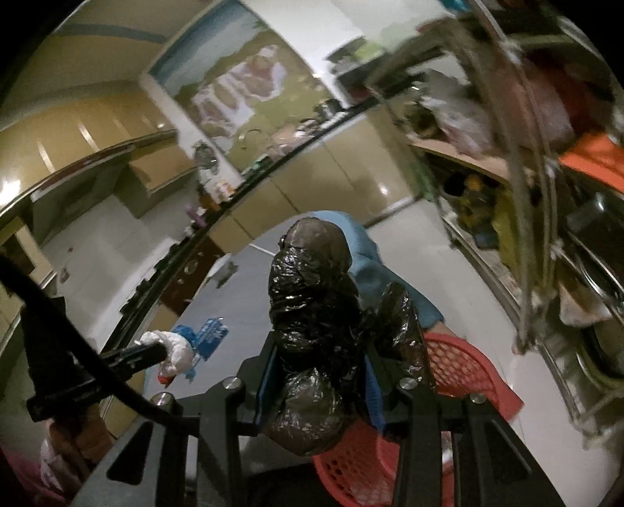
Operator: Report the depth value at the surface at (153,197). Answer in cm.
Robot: Estimated at 149 centimetres.
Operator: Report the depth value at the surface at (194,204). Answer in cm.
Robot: Estimated at 212 centimetres.
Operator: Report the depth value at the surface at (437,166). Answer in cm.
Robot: Estimated at 107 centimetres.
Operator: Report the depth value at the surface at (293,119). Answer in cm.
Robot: Estimated at 177 centimetres.
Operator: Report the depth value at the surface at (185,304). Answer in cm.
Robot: Estimated at 103 centimetres.
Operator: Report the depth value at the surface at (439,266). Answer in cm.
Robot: Estimated at 106 centimetres.
